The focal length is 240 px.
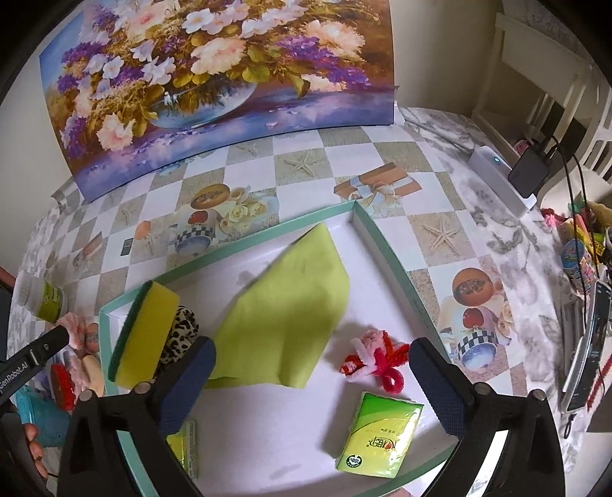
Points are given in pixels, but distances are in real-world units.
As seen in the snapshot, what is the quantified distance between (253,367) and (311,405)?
0.055 metres

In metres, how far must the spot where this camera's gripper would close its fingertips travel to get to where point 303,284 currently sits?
0.066

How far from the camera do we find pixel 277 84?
0.241m

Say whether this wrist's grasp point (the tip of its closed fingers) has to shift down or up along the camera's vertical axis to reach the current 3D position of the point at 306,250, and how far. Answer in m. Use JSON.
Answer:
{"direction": "up", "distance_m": 0.052}

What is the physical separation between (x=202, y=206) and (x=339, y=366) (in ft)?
0.741

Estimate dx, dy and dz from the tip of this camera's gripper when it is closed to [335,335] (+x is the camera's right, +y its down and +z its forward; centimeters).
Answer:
(1.9, 1.6, 5.2)

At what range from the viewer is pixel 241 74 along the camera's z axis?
0.221 metres

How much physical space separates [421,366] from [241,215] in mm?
218

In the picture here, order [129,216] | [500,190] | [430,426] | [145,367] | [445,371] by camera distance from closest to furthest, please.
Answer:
[445,371]
[145,367]
[430,426]
[500,190]
[129,216]

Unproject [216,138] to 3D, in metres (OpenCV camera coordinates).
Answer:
(-0.137, -0.190, 0.286)

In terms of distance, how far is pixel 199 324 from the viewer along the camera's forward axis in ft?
0.628

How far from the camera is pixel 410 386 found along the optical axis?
0.521ft

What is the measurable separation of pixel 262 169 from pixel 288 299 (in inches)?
6.77

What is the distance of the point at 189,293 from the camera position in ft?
0.668

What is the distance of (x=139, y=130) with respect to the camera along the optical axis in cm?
24.1

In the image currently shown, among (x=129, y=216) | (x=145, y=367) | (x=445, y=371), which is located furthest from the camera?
(x=129, y=216)

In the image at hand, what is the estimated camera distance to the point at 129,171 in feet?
0.932

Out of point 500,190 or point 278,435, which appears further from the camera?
point 500,190

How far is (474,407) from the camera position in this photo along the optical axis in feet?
0.178

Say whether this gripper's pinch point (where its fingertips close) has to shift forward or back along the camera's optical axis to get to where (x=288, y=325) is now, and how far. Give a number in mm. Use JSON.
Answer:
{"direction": "forward", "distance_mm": 52}

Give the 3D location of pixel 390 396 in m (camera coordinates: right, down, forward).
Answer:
(0.063, 0.100, 0.158)

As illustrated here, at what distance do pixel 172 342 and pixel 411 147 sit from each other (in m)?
0.345

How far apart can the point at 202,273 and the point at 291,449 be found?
17.1cm

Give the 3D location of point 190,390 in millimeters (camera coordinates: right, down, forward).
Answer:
(-47, 48, 75)

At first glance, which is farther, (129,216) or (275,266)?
(129,216)

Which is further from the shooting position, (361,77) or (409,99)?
(409,99)

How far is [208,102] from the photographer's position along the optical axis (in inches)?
9.53
